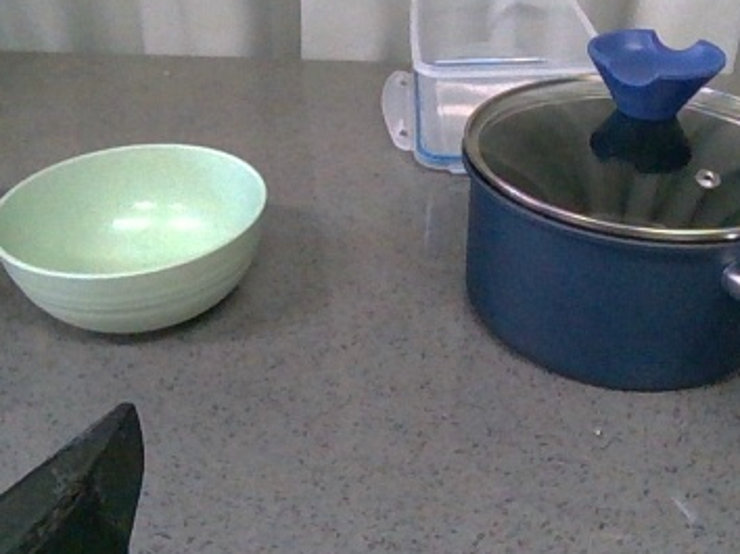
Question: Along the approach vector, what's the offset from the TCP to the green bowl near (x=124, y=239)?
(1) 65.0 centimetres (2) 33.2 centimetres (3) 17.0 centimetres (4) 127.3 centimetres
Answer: 2

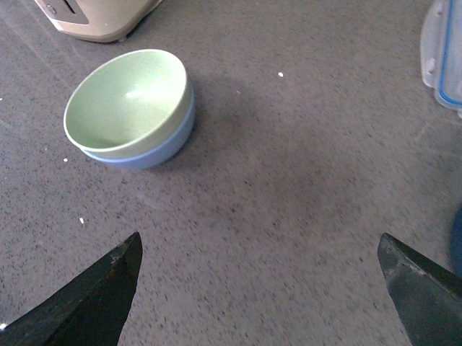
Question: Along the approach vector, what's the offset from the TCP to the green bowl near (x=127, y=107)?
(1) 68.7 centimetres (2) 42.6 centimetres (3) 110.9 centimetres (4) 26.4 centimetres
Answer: 4

